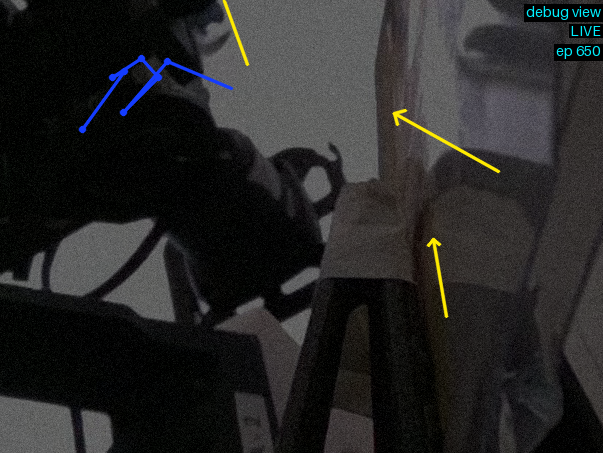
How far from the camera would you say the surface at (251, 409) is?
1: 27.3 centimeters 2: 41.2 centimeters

1

